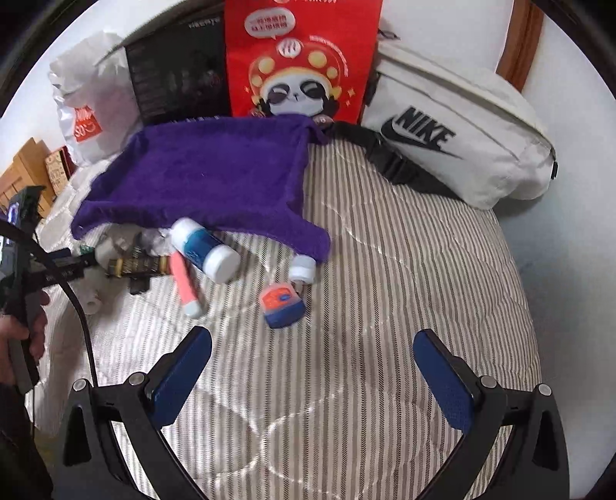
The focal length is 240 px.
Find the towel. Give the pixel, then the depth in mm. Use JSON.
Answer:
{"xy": [208, 181], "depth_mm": 289}

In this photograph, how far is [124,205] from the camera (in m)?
0.222

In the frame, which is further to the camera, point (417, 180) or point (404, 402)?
point (417, 180)

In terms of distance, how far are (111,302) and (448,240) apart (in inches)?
16.71

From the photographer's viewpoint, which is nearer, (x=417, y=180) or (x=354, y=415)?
(x=354, y=415)

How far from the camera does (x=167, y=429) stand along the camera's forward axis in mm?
141

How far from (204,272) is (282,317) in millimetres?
85

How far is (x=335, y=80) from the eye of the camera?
0.972ft

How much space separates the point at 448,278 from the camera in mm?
244

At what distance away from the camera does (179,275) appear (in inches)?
8.33

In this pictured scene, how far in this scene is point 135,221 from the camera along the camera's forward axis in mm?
244

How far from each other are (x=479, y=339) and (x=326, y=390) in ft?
0.587

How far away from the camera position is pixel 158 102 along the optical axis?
30.9 centimetres

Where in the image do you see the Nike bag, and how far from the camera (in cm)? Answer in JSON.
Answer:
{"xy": [458, 142], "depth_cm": 25.8}

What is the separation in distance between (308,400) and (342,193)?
0.802 ft

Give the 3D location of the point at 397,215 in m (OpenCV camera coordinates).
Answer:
(0.108, -0.058, 0.286)

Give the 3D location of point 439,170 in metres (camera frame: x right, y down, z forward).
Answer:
(0.193, -0.138, 0.307)

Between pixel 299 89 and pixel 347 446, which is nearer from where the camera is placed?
pixel 347 446

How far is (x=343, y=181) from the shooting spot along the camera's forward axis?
312 mm
